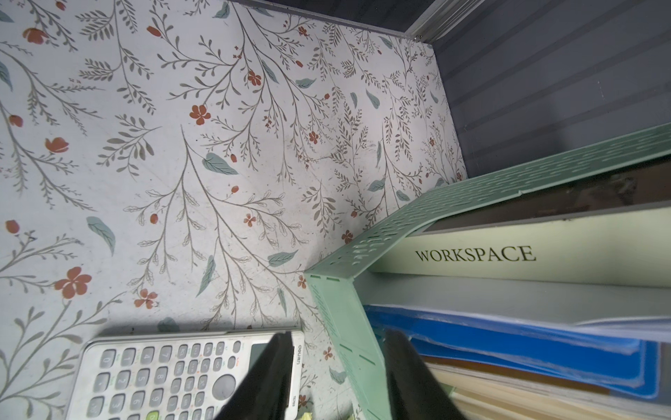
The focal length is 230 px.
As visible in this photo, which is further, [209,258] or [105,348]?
[209,258]

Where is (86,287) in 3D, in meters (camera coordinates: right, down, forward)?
(-0.187, 0.055, 0.177)

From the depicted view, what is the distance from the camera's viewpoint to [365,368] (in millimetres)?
230

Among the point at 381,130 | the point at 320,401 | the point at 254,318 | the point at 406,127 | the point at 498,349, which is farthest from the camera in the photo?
the point at 406,127

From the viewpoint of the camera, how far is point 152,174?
208 millimetres

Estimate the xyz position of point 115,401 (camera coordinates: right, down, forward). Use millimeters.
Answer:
(-155, 128, 166)

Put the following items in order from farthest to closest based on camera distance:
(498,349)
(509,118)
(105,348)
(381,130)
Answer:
(509,118) > (381,130) > (105,348) > (498,349)

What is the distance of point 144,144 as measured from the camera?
208 mm

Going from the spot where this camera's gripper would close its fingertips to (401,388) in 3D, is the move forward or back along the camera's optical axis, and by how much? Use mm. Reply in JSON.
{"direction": "back", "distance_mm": 22}

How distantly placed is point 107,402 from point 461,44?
690mm

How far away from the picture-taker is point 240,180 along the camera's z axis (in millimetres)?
248

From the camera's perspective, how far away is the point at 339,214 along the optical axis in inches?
12.12

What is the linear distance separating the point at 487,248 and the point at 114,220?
29.6cm

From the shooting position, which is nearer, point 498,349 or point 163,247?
point 498,349

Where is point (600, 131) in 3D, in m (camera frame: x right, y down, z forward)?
(0.406, -0.112, 0.357)

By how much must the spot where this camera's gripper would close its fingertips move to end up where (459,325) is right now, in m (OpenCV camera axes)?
(0.093, 0.031, 0.081)

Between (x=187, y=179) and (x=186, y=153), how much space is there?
0.024m

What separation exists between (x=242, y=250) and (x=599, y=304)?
0.259m

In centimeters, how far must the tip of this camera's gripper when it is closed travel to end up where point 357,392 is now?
23.0

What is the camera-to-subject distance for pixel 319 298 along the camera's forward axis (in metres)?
0.258

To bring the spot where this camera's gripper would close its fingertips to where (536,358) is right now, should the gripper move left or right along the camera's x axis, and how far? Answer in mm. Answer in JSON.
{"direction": "right", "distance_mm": 112}

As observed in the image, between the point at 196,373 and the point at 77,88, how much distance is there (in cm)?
23.8

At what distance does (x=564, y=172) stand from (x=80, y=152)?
15.69 inches

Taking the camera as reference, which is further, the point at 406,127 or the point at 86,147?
the point at 406,127

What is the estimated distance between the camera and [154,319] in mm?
195

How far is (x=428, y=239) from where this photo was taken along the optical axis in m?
0.218

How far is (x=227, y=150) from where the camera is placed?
0.805 ft
